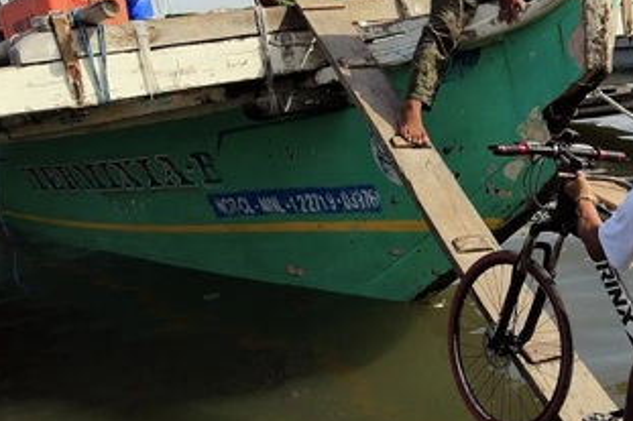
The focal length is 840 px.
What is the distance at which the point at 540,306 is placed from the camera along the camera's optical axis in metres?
3.63

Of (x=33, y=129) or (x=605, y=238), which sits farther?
(x=33, y=129)

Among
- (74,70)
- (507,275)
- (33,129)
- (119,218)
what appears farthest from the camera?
(119,218)

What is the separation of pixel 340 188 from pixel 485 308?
7.07ft

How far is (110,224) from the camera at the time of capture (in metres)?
8.46

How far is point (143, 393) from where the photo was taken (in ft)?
19.3

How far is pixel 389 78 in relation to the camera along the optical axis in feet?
17.5

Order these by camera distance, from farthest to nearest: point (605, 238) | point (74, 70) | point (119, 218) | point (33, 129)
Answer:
1. point (119, 218)
2. point (33, 129)
3. point (74, 70)
4. point (605, 238)

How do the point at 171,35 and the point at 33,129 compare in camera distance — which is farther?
the point at 33,129

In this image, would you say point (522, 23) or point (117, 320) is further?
point (117, 320)

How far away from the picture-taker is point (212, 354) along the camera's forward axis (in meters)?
6.32

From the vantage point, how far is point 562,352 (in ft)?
11.5

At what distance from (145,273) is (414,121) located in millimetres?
4481

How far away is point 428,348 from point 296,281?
1.30m

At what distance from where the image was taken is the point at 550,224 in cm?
344

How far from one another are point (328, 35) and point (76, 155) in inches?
146

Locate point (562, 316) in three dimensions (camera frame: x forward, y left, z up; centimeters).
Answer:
(347, -102, -44)

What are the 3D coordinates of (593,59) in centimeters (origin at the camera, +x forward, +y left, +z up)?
(417, -143, 77)

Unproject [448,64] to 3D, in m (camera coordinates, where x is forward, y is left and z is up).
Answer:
(5.01, -0.81, 0.89)

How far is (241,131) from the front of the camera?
6331 millimetres

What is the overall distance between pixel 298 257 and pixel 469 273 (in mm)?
2746

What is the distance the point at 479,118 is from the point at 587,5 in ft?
4.20

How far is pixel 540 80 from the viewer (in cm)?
477
